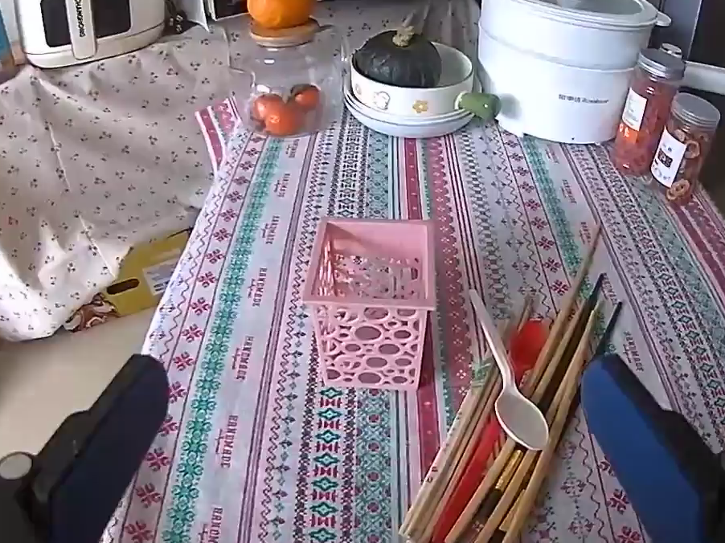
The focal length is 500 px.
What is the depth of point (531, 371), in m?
0.342
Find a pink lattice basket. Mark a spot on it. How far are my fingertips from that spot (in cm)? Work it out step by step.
Where the fingertips would meet: at (371, 348), depth: about 13.1 cm
Pink lattice basket: at (370, 281), depth: about 34.6 cm
Forward = object depth - fingertip depth = 34.6 - 13.1 = 21.5 cm
Right of the fingertips: about -0.1 cm
Down from the fingertips: about 0.9 cm
Distance = sqrt(forward^2 + right^2 + down^2) = sqrt(21.5^2 + (-0.1)^2 + 0.9^2) = 21.5 cm
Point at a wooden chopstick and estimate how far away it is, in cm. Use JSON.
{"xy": [566, 393], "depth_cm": 32.0}
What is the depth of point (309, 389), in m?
0.340
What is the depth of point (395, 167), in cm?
54.5
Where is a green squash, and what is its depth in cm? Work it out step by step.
Pixel: (401, 56)
Edges: (354, 54), (440, 58)
Apparent size = sqrt((440 - 354)^2 + (58 - 54)^2) = 86 px
True size: about 10.2 cm
Distance = focal length * true size / apparent size = 500 * 10.2 / 86 = 59.3 cm
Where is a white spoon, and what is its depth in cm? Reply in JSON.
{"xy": [522, 418], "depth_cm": 30.0}
